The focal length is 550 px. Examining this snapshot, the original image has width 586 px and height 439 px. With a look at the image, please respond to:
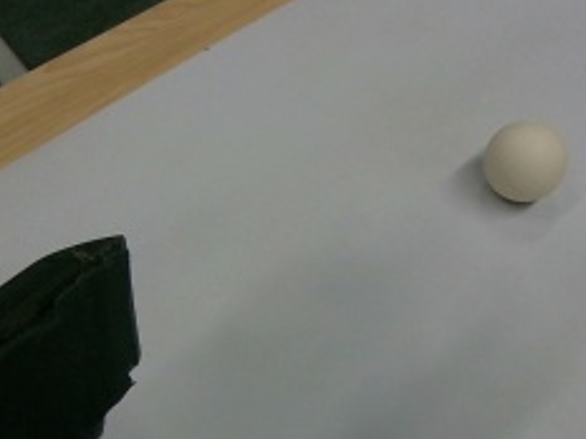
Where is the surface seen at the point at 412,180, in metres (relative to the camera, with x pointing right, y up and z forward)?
(0.065, 0.021, 0.291)

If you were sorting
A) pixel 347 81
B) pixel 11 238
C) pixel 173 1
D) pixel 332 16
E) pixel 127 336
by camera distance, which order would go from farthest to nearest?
pixel 173 1 → pixel 332 16 → pixel 347 81 → pixel 11 238 → pixel 127 336

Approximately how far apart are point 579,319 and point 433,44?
0.202m

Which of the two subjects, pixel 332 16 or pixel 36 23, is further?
pixel 36 23

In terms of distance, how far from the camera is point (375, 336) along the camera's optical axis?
0.242 m

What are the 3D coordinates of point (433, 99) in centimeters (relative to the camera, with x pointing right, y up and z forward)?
(8.4, 7.2, 32.4)

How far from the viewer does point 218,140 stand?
0.324m

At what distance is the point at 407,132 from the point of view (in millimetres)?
311

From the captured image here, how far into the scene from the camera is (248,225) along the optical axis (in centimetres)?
28.7

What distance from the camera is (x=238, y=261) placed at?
27.5cm

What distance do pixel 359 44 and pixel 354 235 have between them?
0.150 meters

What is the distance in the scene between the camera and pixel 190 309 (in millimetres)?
263

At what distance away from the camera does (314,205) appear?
0.949 feet

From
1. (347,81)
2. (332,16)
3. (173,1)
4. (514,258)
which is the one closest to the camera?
(514,258)

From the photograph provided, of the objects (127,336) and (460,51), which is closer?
(127,336)

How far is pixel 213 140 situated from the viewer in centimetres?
32.5

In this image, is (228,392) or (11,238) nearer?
(228,392)

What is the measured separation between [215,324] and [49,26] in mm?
1504

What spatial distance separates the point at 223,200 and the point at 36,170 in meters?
0.112

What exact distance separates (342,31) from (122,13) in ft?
4.314

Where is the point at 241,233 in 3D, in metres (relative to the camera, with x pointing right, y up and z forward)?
(-0.026, -0.007, 0.284)

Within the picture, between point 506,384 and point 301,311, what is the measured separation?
9.6 centimetres

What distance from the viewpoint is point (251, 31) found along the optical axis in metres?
0.379
